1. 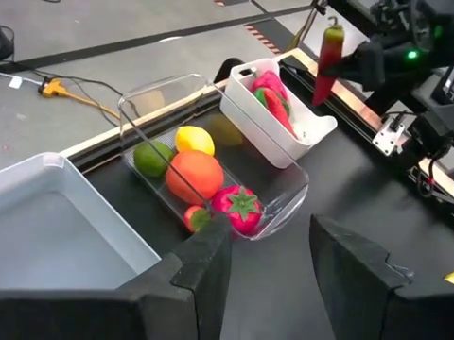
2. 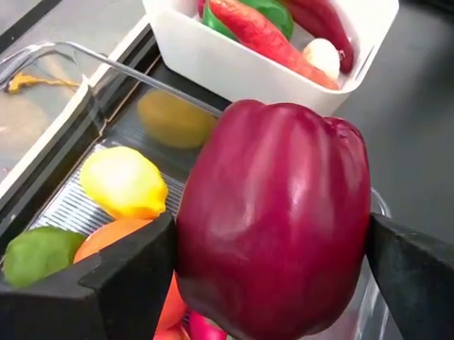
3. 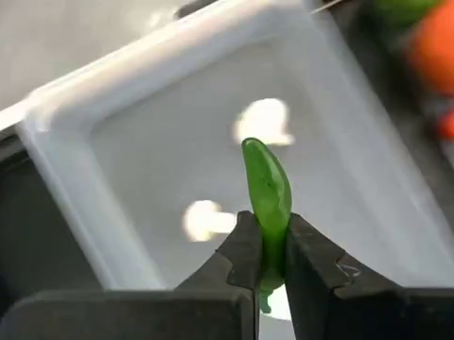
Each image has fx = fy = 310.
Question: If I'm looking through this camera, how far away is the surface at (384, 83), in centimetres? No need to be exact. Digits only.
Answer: 25

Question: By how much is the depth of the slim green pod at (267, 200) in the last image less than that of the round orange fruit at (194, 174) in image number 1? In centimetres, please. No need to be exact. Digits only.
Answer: 29

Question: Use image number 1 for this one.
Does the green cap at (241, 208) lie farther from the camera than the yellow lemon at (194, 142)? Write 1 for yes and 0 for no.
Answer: 0

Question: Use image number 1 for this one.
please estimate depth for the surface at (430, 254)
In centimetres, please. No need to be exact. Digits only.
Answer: 58

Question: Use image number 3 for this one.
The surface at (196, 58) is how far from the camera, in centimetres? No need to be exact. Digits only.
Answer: 22

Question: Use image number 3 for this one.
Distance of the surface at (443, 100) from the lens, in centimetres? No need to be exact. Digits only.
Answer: 24

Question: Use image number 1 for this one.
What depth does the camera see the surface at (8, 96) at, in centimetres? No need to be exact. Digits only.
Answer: 144

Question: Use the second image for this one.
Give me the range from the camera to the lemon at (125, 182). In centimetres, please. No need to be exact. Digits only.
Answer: 21

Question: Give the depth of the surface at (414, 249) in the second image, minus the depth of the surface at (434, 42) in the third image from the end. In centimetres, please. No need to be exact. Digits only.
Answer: -33

